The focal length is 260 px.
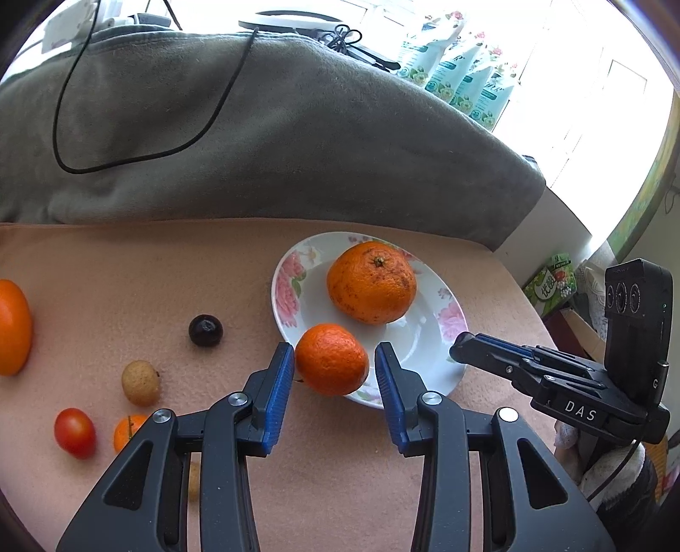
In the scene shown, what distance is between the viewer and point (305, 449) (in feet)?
0.464

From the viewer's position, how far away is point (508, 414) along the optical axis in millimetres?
63

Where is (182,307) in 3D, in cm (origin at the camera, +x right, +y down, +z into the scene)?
(-11.9, 1.9, 17.8)

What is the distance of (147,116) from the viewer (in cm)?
13.5

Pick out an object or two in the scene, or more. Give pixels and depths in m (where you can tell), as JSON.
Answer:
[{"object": "small mandarin", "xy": [332, 359], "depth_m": 0.110}, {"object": "cherry tomato", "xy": [74, 432]}, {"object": "big orange", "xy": [371, 281], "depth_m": 0.190}, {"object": "longan", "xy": [140, 382], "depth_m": 0.114}, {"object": "plate", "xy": [289, 292], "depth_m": 0.195}, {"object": "dark fruit", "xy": [205, 330], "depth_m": 0.155}]

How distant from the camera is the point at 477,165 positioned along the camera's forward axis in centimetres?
27.6

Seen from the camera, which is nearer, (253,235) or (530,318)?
(253,235)

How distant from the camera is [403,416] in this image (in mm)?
72

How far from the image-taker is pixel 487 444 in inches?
2.41

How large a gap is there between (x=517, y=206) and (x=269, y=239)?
401mm

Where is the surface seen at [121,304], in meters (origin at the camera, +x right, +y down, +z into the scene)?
(-0.169, 0.018, 0.155)

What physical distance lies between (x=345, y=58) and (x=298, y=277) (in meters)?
0.200

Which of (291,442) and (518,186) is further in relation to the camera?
(518,186)

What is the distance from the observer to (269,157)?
0.638 ft

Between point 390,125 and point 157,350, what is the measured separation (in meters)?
0.271

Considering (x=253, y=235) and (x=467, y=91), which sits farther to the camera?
(x=467, y=91)

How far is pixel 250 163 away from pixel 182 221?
0.306 feet

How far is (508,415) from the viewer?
0.063 m
